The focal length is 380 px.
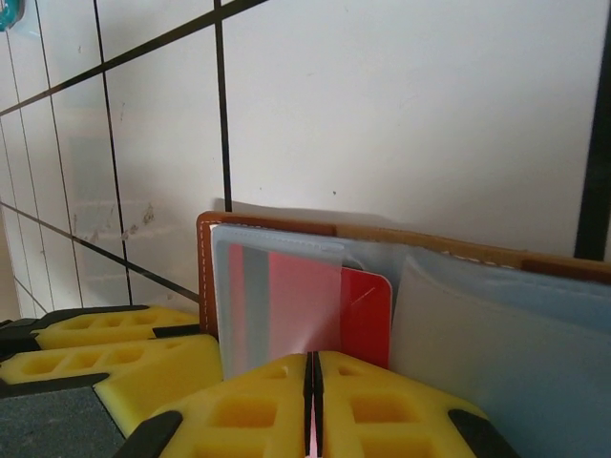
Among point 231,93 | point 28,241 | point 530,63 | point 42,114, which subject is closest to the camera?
point 530,63

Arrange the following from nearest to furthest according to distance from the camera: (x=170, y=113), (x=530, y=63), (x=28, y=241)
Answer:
(x=530, y=63)
(x=170, y=113)
(x=28, y=241)

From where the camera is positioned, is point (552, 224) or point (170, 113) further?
point (170, 113)

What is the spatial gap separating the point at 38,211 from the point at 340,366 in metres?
0.360

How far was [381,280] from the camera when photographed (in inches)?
3.33

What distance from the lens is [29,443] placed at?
0.098 meters

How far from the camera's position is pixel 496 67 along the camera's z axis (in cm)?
6.5

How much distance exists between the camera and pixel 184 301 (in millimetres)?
163

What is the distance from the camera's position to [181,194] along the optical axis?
150 millimetres

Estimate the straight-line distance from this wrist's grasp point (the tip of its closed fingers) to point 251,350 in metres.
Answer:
0.031

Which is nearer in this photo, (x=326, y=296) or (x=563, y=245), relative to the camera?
(x=563, y=245)

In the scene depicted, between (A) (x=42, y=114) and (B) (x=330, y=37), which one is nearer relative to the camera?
(B) (x=330, y=37)

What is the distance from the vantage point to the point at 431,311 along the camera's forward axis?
8.0 centimetres

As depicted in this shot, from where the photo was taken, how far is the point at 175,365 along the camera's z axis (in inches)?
4.62

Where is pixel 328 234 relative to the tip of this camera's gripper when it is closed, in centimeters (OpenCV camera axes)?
(0.4, -3.4, 0.4)

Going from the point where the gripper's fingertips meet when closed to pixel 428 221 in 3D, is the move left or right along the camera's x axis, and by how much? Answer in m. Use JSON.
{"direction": "right", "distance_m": 0.024}

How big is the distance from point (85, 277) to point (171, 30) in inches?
7.79

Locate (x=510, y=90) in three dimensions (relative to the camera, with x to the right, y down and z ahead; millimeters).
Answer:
(35, -25, 64)

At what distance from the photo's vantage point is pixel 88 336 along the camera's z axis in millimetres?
134

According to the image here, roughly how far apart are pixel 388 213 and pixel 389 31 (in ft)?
0.125

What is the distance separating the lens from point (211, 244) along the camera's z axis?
4.85 inches

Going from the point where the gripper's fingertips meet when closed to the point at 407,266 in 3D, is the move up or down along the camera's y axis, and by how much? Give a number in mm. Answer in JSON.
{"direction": "up", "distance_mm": 27}

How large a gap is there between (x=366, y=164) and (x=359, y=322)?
0.037m

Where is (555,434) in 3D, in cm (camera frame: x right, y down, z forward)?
(4.4, 3.6, 6.6)

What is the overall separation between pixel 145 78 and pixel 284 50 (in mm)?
83

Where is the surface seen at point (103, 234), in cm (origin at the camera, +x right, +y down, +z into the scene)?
(-12.0, 0.1, 22.4)
